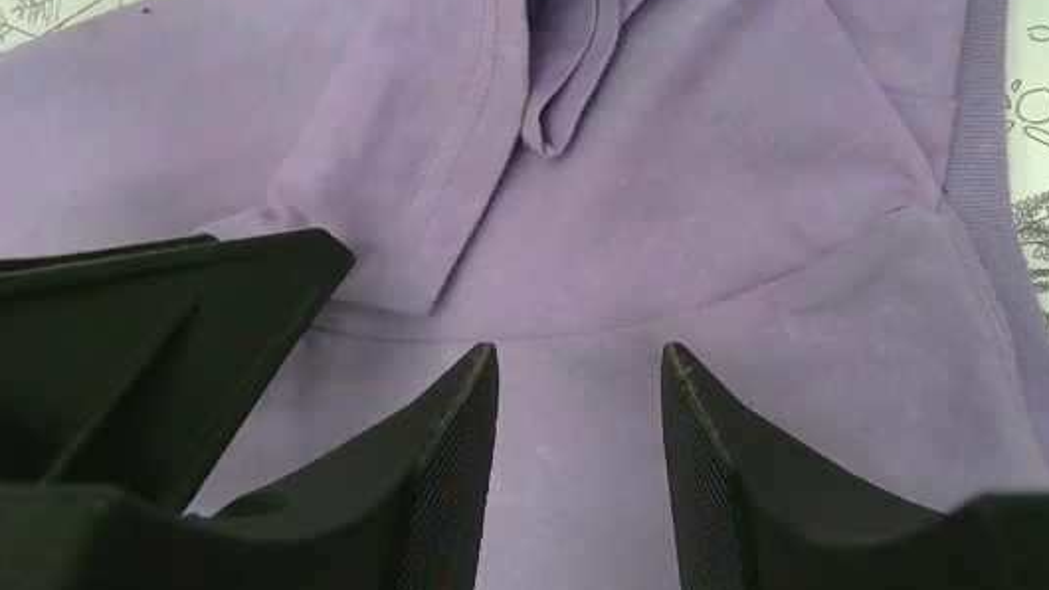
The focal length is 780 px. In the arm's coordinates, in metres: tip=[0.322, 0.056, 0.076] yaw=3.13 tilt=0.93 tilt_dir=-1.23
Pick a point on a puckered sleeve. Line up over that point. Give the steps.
Puckered sleeve: pixel (396, 135)
Where the gripper would land: (666, 333)
Offset right in the image ~ -0.071 m
Offset up in the image ~ 0.051 m
Image right, in the arm's axes = (cos(yaw), sin(yaw)) = (cos(3.13), sin(3.13)) = (-1.000, 0.012)
Image up, in the arm's axes = (-sin(yaw), cos(yaw)) = (-0.012, -1.000)
Move = offset right * image right + offset up * image up = -0.071 * (-1.000, 0.012) + 0.051 * (-0.012, -1.000) = (0.070, -0.052) m
New position = tip + move = (0.322, 0.056) + (0.070, -0.052) = (0.392, 0.004) m
Length of the move = sqrt(0.070**2 + (-0.052)**2) = 0.087 m
Lined up before moving (within 0.02 m)? 0.087 >= 0.02, so no
